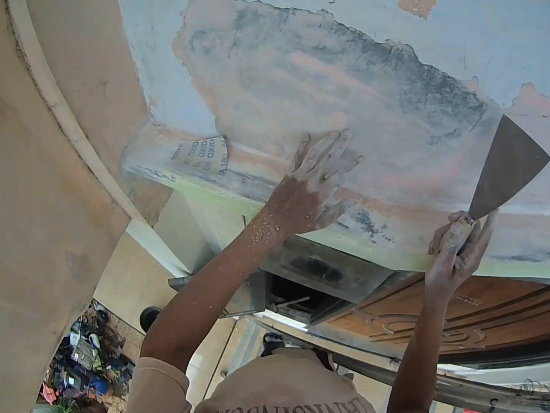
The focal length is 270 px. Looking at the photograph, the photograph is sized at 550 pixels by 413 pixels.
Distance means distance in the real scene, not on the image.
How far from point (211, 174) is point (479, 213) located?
0.39 m

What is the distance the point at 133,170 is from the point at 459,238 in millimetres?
529

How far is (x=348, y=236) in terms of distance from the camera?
0.39 meters

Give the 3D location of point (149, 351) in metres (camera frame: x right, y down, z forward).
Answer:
(-0.156, 0.169, 0.258)

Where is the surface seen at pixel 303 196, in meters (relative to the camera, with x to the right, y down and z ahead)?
(0.037, -0.014, 0.345)

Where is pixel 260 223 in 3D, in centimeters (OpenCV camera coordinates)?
(-2.0, 2.3, 36.0)

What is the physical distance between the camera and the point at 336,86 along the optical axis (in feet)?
0.93

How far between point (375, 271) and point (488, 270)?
405mm

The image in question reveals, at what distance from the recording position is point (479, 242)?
0.23 meters

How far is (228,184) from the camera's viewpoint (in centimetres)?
41.8

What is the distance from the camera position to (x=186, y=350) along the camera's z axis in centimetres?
28.5

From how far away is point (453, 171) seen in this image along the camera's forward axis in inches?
11.72

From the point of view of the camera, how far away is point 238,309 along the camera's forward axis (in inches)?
100.01

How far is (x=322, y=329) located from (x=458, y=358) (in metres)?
1.48

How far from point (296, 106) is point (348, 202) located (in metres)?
0.15

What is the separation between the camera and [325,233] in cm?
38.9

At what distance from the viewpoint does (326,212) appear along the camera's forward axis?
353 millimetres
